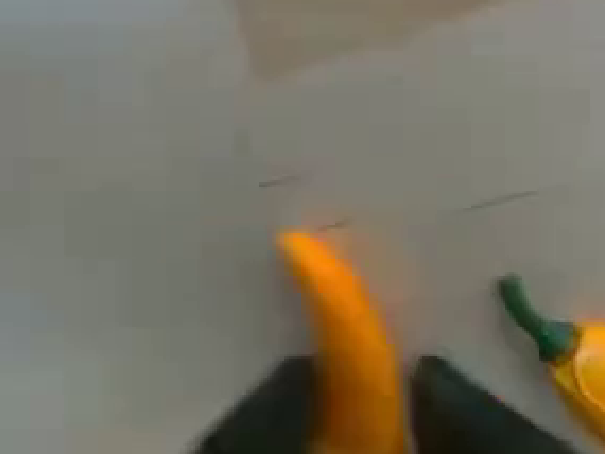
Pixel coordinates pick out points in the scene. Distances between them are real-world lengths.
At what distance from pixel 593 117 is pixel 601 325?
32 millimetres

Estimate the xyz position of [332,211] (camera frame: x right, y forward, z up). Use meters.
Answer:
(0.004, 0.099, 0.002)

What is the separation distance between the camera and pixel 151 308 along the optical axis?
4.27 inches

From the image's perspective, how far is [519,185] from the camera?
0.097 meters

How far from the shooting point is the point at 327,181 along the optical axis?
0.097 meters

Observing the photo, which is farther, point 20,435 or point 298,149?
point 20,435

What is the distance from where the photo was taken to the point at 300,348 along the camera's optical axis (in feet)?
0.364

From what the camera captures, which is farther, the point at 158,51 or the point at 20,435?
the point at 20,435

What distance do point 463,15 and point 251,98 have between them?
0.094 feet

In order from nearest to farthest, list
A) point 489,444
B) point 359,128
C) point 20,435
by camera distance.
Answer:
1. point 489,444
2. point 359,128
3. point 20,435

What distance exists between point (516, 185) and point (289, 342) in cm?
4.3

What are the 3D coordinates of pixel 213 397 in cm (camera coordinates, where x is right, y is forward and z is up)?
(-1.5, 11.7, -2.9)

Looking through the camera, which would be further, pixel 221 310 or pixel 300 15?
pixel 221 310

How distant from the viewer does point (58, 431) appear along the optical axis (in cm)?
12.2

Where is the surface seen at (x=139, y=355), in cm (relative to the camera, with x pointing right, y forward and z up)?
(-2.7, 11.3, -2.1)

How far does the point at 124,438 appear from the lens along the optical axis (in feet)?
0.401

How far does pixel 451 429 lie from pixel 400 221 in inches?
1.23

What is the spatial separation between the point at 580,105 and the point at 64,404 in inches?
3.75

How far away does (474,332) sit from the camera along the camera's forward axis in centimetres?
10.9

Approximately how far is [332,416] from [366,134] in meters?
0.043

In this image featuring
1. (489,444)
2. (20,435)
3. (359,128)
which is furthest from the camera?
(20,435)

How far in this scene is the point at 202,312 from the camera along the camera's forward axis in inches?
4.28

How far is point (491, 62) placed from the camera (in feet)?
0.291
